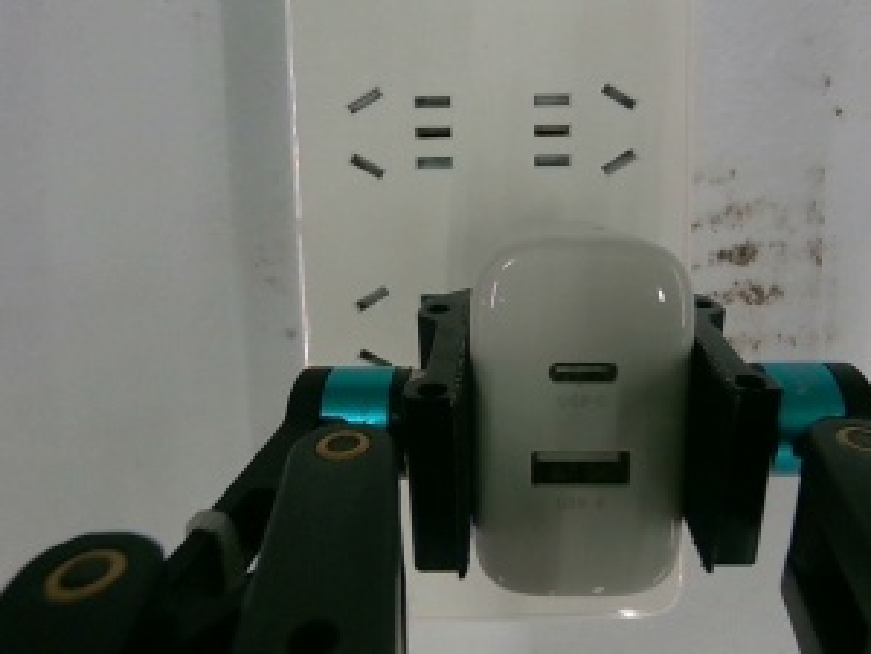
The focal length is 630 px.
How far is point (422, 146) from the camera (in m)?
0.14
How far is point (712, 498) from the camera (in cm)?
8.2
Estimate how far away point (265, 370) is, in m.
0.17
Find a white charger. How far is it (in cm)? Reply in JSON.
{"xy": [582, 417], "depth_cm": 8.7}
